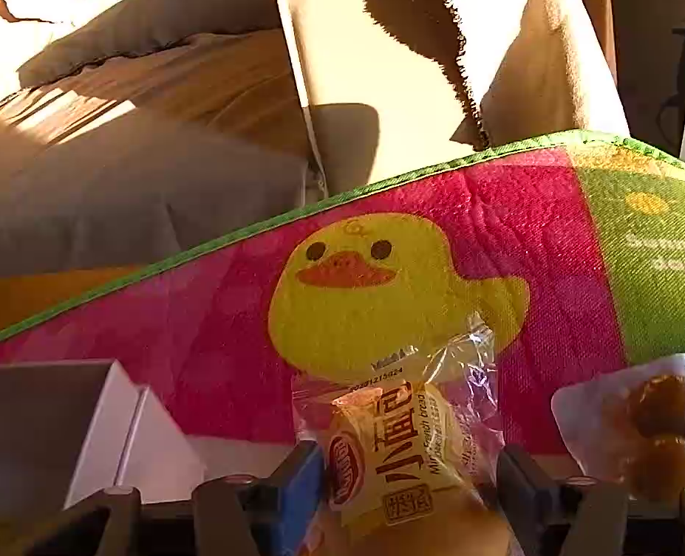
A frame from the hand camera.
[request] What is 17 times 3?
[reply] 17 times 3 is 51.
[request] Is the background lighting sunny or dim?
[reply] Sunny
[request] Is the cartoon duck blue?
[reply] No, it's yellow
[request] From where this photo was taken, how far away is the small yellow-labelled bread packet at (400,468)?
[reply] approximately 0.121 m
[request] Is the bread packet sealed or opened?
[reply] It looks sealed
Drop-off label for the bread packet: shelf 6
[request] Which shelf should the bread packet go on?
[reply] The bread packet should go on shelf 6.
